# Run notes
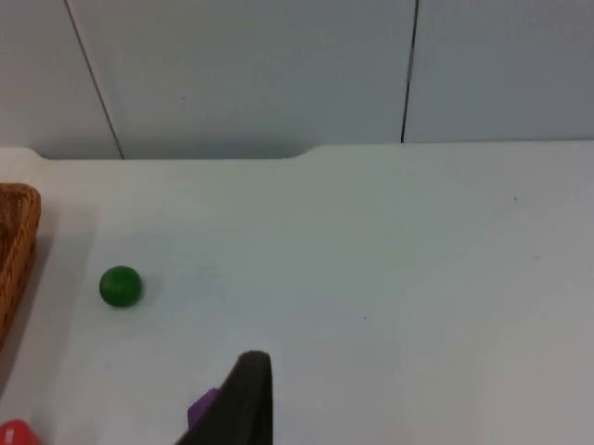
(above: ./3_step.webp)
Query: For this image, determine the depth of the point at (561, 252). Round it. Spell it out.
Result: sixty-three centimetres
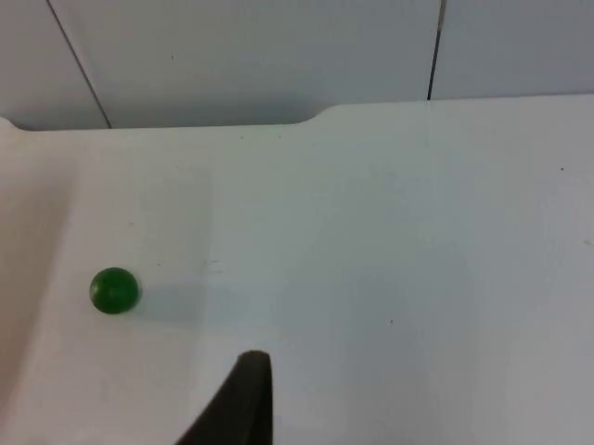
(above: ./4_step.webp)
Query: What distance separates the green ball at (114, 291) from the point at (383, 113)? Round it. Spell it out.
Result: thirty-seven centimetres
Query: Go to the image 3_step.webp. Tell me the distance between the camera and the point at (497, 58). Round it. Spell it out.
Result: sixty-eight centimetres
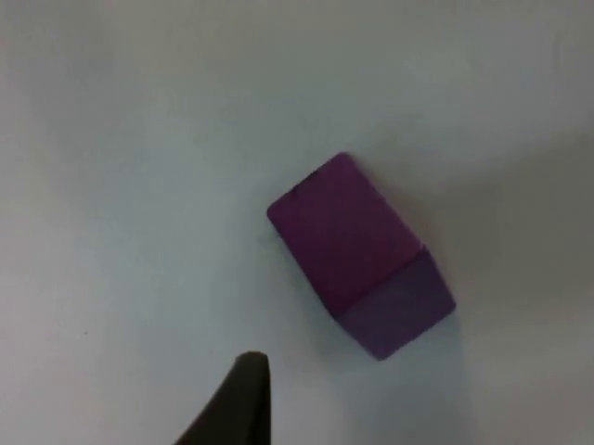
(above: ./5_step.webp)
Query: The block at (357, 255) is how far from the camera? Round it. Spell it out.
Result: fifteen centimetres
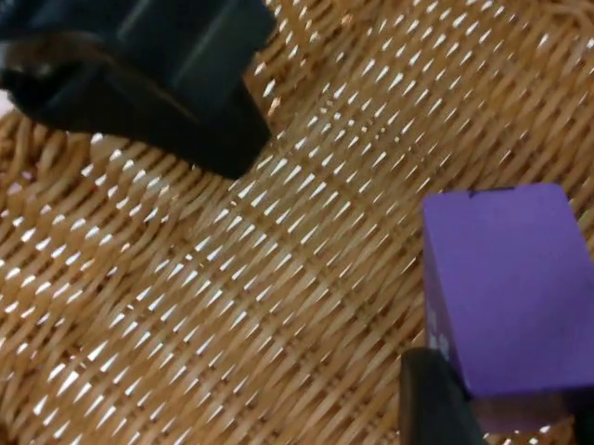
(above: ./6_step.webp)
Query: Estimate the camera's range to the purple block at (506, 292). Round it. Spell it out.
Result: eleven centimetres
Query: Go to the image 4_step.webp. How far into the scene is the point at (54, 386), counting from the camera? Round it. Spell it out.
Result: fifty-one centimetres
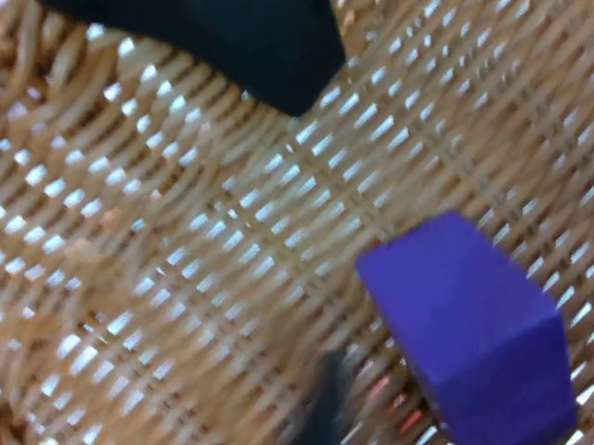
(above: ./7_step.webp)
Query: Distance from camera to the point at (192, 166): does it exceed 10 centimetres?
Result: yes
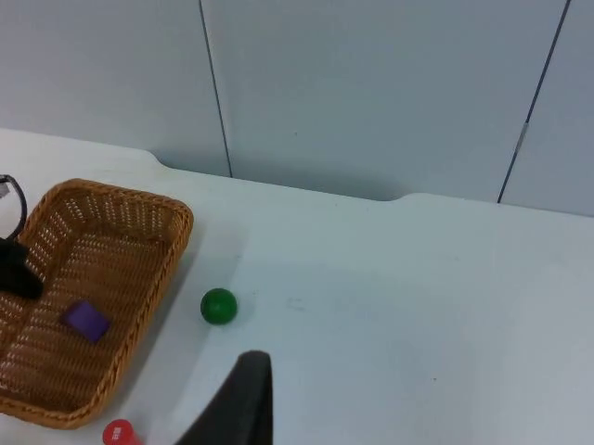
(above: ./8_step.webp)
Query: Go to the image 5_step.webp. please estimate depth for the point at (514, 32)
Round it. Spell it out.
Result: sixteen centimetres
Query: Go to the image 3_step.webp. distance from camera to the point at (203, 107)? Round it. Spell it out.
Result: seventy-five centimetres
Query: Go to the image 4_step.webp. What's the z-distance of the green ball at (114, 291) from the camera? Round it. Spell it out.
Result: fifty-two centimetres
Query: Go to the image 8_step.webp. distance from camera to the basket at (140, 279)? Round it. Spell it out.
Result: seventy-three centimetres
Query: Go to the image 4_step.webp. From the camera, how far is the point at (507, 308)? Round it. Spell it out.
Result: fifty-two centimetres
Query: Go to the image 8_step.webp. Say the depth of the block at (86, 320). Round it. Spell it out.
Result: sixty-six centimetres
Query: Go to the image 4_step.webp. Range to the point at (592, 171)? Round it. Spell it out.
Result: sixty centimetres
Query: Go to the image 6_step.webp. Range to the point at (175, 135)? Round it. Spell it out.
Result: seventeen centimetres
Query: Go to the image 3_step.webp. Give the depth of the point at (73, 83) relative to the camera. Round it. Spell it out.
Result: seventy-four centimetres
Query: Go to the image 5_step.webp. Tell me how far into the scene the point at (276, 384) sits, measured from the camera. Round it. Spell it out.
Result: eighteen centimetres
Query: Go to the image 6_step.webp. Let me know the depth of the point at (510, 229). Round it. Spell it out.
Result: twelve centimetres
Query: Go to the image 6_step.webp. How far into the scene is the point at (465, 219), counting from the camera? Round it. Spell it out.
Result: twelve centimetres
